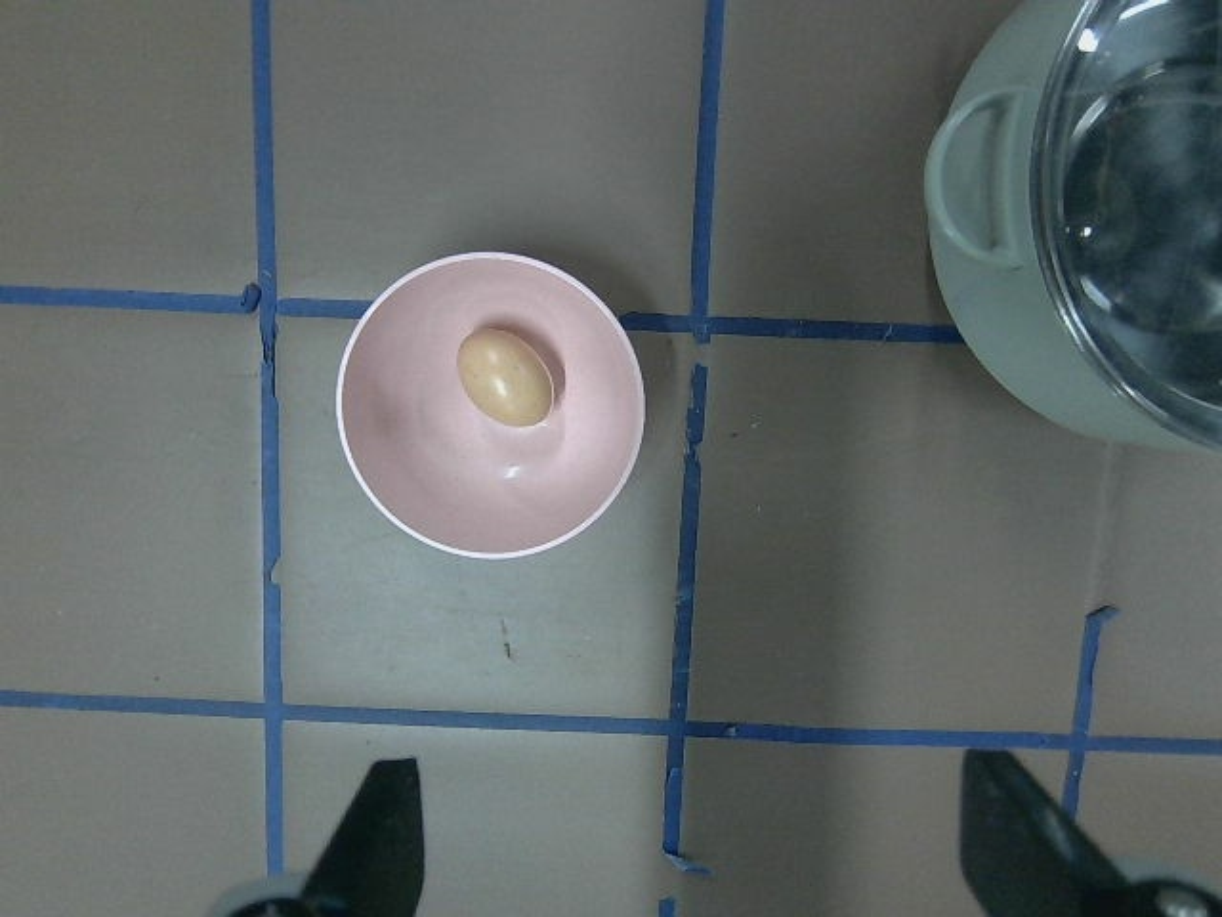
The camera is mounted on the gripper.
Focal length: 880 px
Q1. How wide is the egg seen at (506, 381), for grasping purposes? Tell me briefly.
A1. 43 millimetres, roughly.

